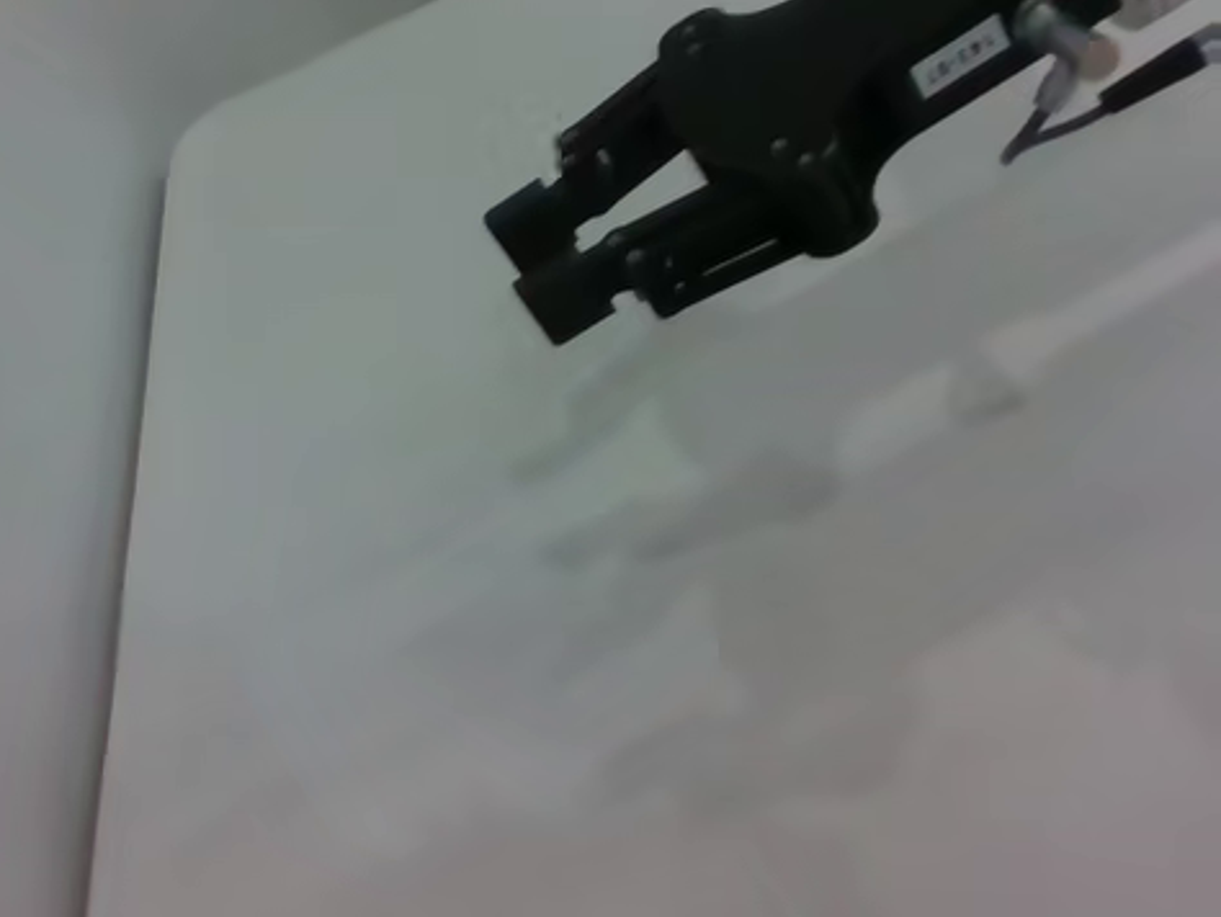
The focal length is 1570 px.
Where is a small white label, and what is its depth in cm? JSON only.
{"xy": [967, 55], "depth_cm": 32.7}
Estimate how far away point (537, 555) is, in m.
0.43
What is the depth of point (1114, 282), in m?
0.40
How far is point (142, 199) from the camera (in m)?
0.64
